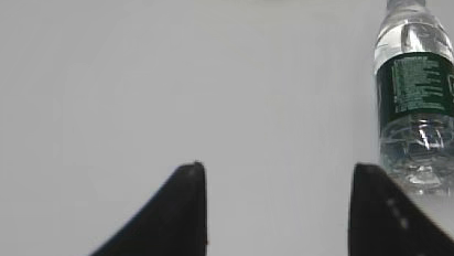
Operator: If the camera rolled a full turn around its lens axis, which side of the image would the bottle @ 424,137 be on, left or right?
Robot: right
Operator: Counting pixel columns from the left edge, does the bottle @ 424,137 come before the middle column?
Robot: no
